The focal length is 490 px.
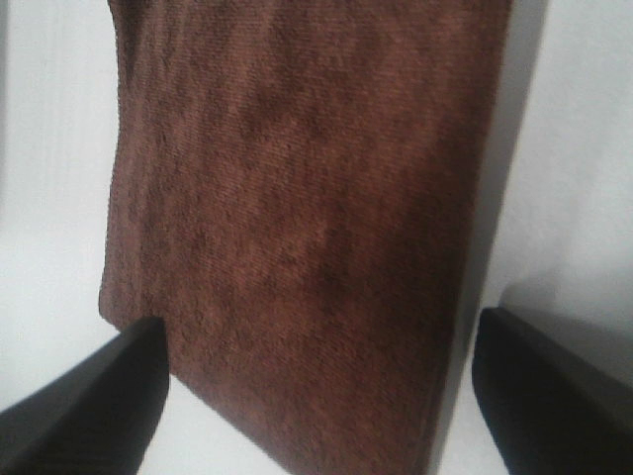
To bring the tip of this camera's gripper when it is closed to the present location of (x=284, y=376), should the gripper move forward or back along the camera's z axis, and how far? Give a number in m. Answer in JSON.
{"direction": "forward", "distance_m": 0.027}

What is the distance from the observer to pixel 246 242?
15.6 centimetres

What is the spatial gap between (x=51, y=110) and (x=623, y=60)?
25.2 centimetres

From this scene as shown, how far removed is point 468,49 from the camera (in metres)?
0.106

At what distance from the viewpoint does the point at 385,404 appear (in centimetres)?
12.5

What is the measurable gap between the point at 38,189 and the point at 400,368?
23.5cm

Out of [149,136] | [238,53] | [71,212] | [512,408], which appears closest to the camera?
[512,408]

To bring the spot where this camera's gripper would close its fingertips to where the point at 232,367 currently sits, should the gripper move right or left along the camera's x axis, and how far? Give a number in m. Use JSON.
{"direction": "left", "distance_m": 0.028}

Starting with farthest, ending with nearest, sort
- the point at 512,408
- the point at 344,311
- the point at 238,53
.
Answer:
the point at 238,53 → the point at 344,311 → the point at 512,408

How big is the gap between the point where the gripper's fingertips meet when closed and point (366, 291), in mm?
19

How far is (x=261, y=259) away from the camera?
0.499 ft

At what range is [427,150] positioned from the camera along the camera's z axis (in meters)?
0.113

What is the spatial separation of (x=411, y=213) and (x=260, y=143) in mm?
55

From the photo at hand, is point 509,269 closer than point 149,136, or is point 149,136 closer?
point 509,269

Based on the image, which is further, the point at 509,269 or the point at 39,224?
the point at 39,224

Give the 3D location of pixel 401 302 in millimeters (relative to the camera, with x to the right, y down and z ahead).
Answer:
(21, 20, 120)

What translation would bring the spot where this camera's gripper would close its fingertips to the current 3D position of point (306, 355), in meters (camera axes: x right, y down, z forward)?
(-0.003, 0.007, 0.021)

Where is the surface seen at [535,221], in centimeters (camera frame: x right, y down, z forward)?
(4.8, 0.0, 10.8)

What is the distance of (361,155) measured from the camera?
0.414 ft

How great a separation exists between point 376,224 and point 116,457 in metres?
0.074

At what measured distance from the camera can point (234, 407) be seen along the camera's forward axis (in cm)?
16.5

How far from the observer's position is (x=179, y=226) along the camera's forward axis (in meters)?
0.182

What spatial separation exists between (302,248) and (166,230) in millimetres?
71

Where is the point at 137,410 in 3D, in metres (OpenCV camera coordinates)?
(-0.036, 0.038, 0.101)

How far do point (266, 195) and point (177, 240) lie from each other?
0.053 meters

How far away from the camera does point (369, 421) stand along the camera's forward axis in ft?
0.423

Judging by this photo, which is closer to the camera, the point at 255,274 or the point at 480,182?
the point at 480,182
